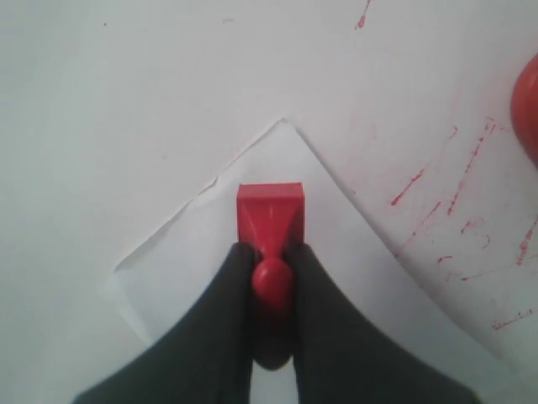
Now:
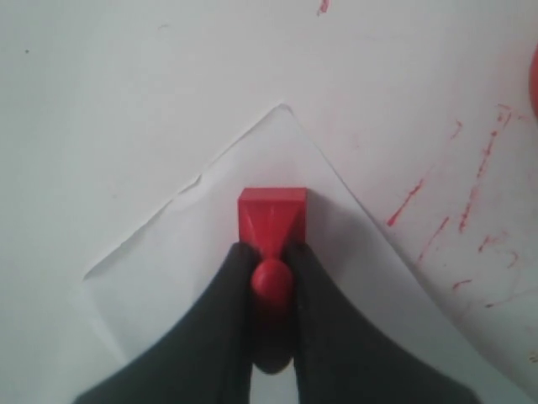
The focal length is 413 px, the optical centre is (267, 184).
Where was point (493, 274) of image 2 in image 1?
[470, 253]
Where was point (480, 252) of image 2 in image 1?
[462, 233]
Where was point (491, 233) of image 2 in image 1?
[471, 219]
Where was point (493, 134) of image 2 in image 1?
[480, 139]
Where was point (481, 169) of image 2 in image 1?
[468, 166]
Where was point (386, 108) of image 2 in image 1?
[400, 108]
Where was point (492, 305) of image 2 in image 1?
[466, 279]
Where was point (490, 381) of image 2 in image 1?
[460, 343]
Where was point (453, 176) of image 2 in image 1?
[447, 169]
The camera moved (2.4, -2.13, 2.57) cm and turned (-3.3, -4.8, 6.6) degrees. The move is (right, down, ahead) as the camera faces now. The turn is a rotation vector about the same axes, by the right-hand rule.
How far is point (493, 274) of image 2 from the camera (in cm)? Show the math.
In image 1: (470, 253)
Lens distortion: small
Without the rotation = (470, 253) rotated by (3.3, 4.8, -6.6) degrees = (519, 205)
Shift in y = 205 - 274 = -69 px
Pixels from centre = 205 - 184 = 21 px
Depth = (focal length · move down - pixels from centre · move ahead) / shift = (413 · (-2.13) - 21 · 2.57) / (-69) = (-879.69 - 53.97) / (-69) = -933.66 / (-69) = 13.5 cm
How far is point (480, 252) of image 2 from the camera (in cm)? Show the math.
In image 1: (462, 233)
Lens distortion: small
Without the rotation = (462, 233) rotated by (3.3, 4.8, -6.6) degrees = (508, 185)
Shift in y = 185 - 252 = -67 px
Pixels from centre = 185 - 184 = 1 px
Depth = (focal length · move down - pixels from centre · move ahead) / shift = (413 · (-2.13) - 1 · 2.57) / (-67) = (-879.69 - 2.57) / (-67) = -882.26 / (-67) = 13.2 cm
